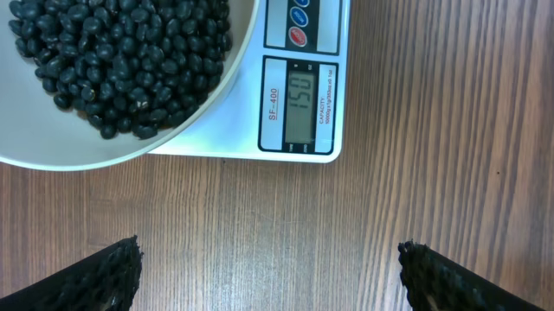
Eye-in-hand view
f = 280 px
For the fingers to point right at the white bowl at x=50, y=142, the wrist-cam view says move up.
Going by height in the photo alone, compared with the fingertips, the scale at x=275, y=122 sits higher.
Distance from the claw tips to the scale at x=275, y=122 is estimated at 12 centimeters.
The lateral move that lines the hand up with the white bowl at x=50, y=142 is 12 centimeters left.
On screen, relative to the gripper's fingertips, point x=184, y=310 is lower.
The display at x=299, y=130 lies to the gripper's right.
